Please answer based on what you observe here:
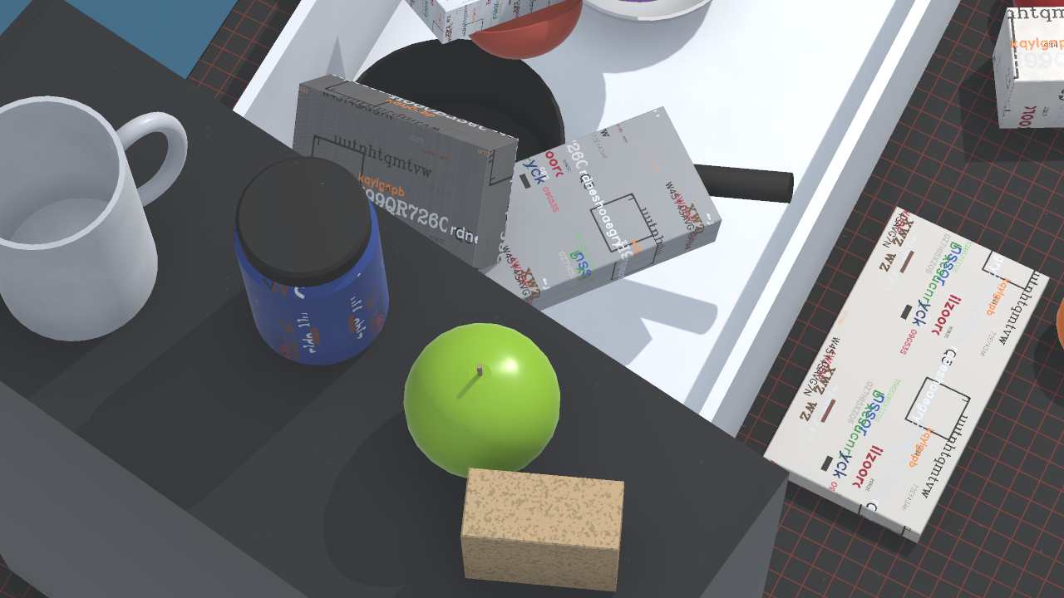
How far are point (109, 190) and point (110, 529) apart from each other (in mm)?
229

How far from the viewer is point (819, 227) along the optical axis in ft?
6.139

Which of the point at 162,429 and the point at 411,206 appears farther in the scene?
the point at 411,206

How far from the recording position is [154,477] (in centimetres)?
136.8

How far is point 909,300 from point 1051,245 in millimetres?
125

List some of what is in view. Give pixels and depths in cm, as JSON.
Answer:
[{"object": "box", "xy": [602, 211], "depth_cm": 188.0}]

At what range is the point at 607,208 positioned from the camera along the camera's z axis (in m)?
1.881

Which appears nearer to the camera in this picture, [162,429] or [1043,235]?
[162,429]

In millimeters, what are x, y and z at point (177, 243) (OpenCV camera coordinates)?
(-188, -29, 1421)

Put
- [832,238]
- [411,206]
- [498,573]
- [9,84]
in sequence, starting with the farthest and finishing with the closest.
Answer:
[832,238]
[411,206]
[9,84]
[498,573]

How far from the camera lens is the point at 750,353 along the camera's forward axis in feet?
5.954

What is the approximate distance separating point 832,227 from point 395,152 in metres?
0.336

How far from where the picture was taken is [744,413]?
6.367 ft

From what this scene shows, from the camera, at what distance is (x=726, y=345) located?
6.497ft

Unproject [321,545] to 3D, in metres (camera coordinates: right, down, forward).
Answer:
(-0.106, 0.124, 1.352)

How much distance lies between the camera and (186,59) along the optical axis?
2982 millimetres

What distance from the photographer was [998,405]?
1962 mm

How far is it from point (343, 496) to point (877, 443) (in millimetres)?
663
